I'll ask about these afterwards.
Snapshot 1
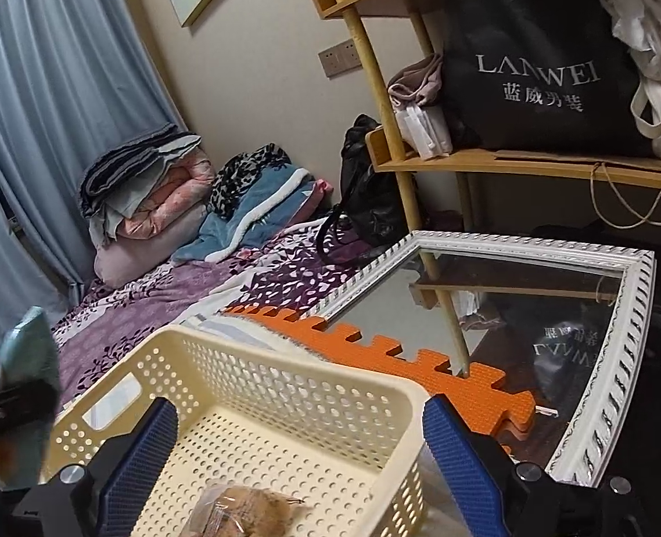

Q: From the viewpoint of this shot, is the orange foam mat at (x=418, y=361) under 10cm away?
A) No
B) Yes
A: A)
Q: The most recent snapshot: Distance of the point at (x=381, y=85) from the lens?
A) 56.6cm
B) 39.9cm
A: A)
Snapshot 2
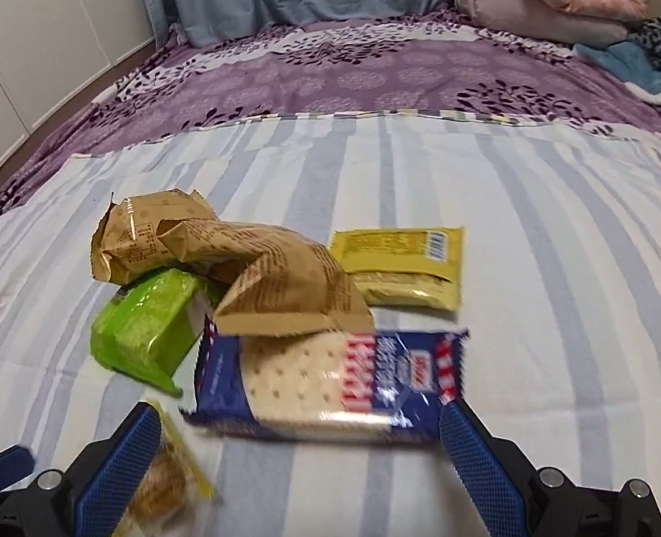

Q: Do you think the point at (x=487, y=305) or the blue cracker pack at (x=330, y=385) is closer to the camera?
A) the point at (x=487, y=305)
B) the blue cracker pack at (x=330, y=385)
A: B)
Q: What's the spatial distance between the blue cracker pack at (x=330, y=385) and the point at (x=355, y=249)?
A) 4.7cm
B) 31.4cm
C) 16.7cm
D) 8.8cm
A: D)
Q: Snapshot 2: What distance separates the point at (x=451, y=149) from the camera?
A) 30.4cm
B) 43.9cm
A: A)
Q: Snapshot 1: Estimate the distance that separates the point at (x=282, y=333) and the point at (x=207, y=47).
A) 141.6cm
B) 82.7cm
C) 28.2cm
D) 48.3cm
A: A)
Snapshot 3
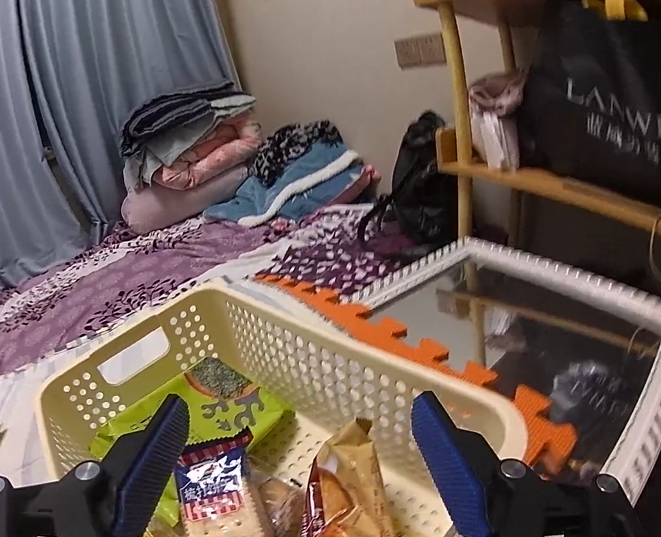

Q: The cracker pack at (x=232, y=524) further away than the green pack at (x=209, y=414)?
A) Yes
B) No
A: B)
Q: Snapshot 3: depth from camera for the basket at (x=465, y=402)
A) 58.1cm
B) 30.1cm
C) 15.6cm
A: C)
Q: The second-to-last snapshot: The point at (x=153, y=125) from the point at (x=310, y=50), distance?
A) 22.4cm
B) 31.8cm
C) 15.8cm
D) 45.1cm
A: D)
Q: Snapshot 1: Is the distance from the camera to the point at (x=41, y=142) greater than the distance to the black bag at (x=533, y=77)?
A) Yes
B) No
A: A)
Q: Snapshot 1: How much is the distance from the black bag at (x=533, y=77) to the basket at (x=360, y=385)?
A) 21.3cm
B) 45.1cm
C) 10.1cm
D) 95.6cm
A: B)
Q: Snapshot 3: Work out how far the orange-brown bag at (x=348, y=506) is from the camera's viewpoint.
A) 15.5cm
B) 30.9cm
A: A)
